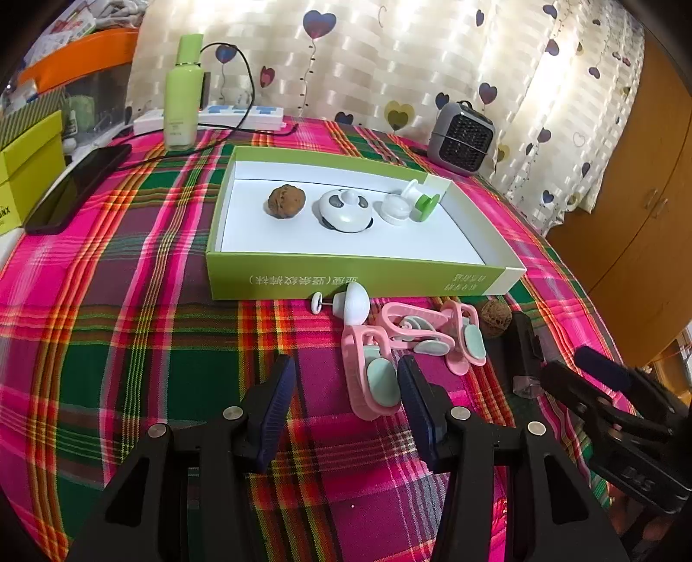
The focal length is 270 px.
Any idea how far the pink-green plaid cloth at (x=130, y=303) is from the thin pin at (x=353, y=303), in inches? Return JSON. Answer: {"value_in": 5.1}
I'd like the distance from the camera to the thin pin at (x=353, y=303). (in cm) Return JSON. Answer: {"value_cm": 13.4}
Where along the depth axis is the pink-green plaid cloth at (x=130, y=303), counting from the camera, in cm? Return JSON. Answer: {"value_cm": 11.8}
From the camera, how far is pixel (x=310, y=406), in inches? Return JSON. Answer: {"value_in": 4.6}
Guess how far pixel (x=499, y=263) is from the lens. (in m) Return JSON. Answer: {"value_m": 0.222}
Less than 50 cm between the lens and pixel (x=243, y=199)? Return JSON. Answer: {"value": true}
